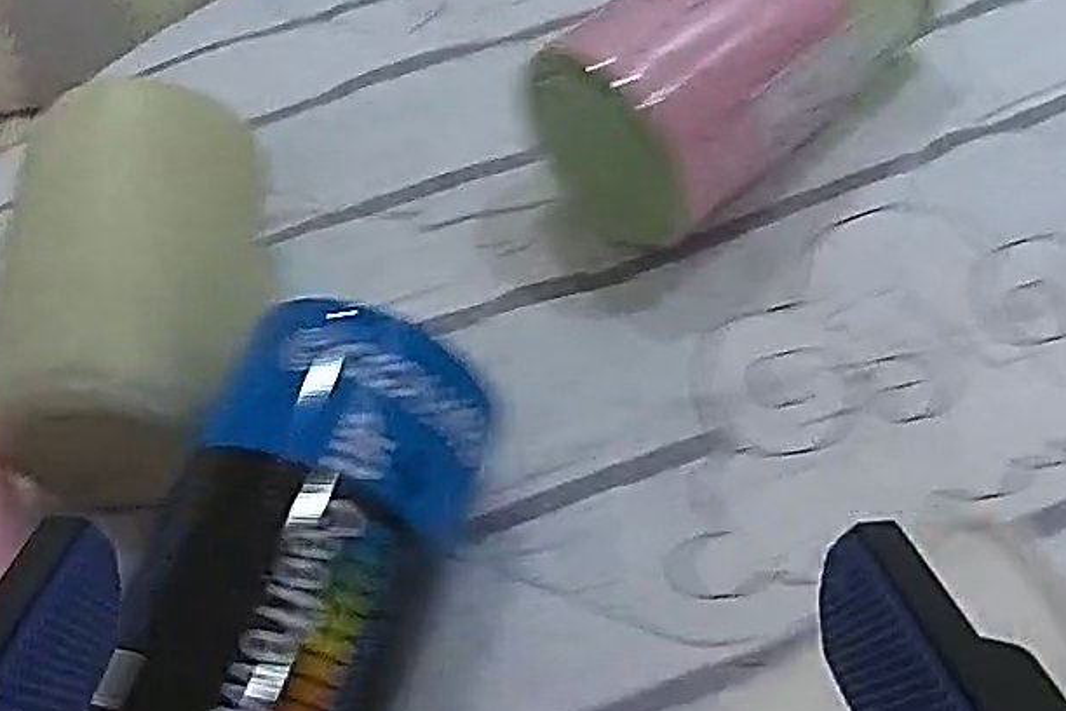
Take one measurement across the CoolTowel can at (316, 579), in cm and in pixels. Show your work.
True span ≈ 5.6 cm
Edge pixels: (158, 517), (421, 621)
Span in pixels = √((421 - 158)² + (621 - 517)²) = 283 px
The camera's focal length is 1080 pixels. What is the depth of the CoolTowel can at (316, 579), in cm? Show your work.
Depth = focal length · true span / span in pixels = 1080 · 5.6 / 283 = 21.4 cm
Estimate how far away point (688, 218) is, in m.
0.28
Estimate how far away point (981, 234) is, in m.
0.28
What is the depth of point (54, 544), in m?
0.10
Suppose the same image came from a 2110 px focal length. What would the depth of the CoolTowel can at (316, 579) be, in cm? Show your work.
Depth = focal length · true span / span in pixels = 2110 · 5.6 / 283 = 41.8 cm
